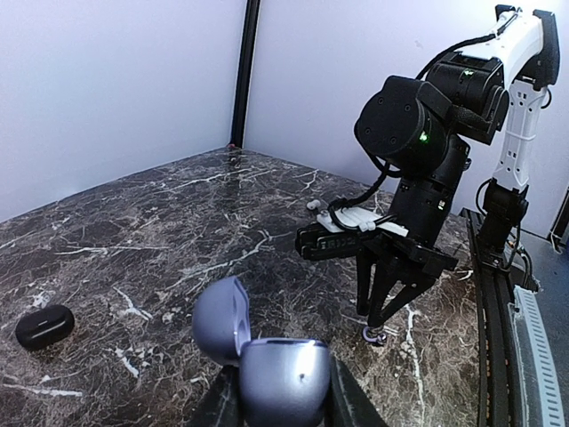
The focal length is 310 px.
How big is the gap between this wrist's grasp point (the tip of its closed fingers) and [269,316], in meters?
0.234

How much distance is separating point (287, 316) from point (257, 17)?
0.889 m

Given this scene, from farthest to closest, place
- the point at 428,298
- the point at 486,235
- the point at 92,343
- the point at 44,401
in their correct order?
the point at 486,235 → the point at 428,298 → the point at 92,343 → the point at 44,401

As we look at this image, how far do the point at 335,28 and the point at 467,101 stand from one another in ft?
2.125

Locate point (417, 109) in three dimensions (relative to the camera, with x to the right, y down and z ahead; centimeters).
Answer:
(10.0, -7.5, 19.3)

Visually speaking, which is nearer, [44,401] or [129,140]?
[44,401]

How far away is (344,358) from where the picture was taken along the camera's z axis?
0.275 metres

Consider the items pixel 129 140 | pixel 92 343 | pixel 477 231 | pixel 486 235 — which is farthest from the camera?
pixel 129 140

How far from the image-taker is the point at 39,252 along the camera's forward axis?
1.107 ft

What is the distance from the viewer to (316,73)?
0.800 m

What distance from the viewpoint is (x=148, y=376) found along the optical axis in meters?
0.225

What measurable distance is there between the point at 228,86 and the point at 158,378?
2.775 ft

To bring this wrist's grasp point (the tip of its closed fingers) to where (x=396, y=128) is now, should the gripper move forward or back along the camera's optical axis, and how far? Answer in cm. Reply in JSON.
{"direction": "forward", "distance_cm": 11.3}

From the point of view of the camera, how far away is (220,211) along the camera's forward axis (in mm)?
522

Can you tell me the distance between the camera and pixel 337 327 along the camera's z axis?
313mm

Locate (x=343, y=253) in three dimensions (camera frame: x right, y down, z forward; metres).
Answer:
(0.056, 0.032, 0.250)

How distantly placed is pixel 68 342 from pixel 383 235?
1.044 ft

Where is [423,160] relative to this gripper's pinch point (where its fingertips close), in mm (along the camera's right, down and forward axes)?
(110, -96, 122)

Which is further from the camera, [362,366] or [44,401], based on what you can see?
[362,366]

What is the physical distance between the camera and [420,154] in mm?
207

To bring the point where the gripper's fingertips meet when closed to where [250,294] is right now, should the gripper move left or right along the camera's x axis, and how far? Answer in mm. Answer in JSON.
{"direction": "left", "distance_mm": 34}

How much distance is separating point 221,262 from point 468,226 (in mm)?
558

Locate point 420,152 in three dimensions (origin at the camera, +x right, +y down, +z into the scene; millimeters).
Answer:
(106, -46, 206)

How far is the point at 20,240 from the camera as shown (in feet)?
1.141

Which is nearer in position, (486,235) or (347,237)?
(347,237)

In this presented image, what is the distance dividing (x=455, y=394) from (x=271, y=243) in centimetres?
32.1

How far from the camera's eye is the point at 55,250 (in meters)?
0.349
